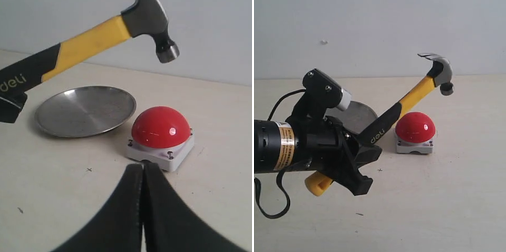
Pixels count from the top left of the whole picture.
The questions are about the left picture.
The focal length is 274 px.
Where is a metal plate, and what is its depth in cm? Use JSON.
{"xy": [85, 110], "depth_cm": 58.5}
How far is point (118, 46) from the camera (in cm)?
77.4
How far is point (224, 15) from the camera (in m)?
0.612
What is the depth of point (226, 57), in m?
0.654
